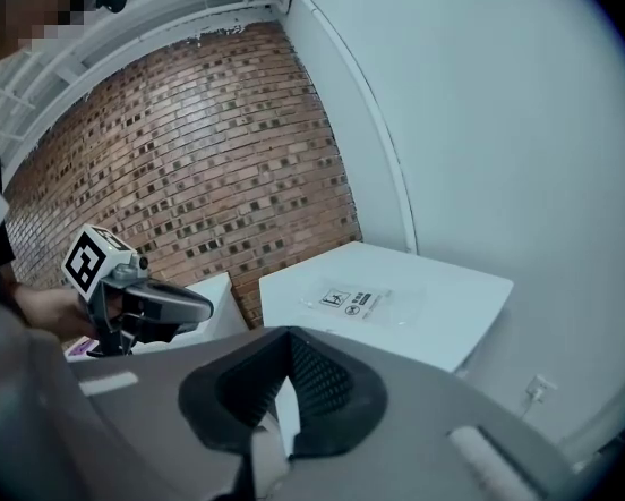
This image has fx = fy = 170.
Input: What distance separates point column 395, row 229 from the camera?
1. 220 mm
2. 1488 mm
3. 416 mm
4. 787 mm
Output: 4. 787 mm
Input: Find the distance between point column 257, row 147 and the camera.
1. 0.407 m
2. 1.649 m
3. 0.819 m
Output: 3. 0.819 m
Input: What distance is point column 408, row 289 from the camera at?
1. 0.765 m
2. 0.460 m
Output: 2. 0.460 m
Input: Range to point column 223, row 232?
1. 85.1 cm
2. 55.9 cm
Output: 1. 85.1 cm
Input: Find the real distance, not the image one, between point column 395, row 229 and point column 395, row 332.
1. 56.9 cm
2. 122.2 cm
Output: 1. 56.9 cm
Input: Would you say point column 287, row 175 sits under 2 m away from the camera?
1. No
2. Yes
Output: 2. Yes
